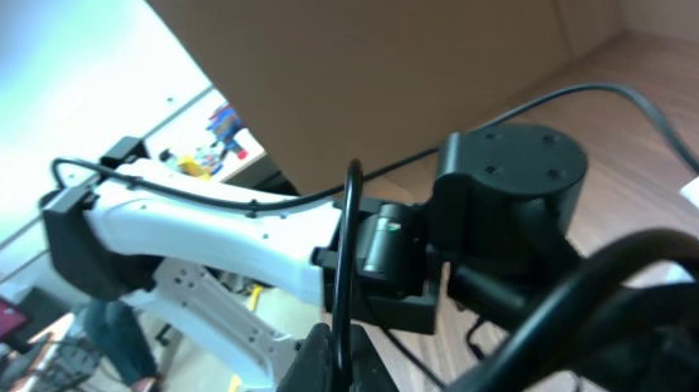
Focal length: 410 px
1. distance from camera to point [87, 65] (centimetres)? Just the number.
229.2
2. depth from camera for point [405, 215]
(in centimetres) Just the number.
27.3
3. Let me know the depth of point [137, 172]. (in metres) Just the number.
0.316
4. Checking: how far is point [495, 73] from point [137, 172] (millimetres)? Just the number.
791
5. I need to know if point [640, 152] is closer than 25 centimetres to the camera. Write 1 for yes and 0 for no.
0
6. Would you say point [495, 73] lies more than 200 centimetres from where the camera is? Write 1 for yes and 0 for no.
0
